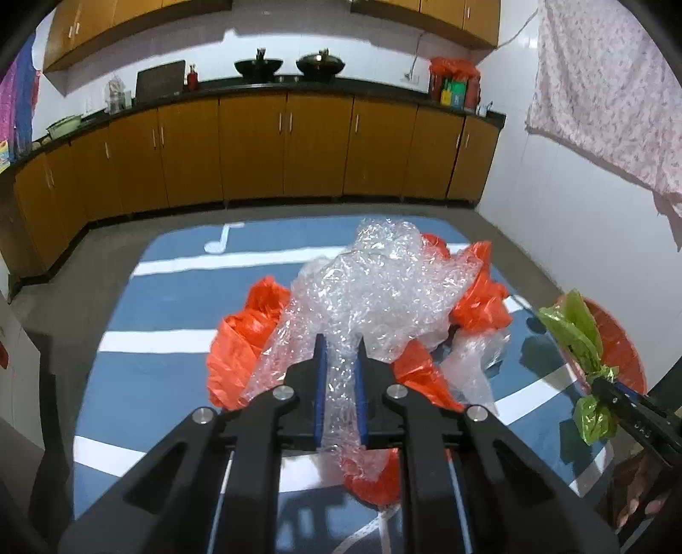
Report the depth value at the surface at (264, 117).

roughly 1.195 m

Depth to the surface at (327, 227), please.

roughly 0.415 m

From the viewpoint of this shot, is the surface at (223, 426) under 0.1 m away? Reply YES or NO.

YES

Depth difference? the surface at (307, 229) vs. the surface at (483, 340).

roughly 0.201 m

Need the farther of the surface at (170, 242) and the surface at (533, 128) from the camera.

the surface at (533, 128)

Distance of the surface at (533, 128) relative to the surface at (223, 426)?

roughly 2.005 m

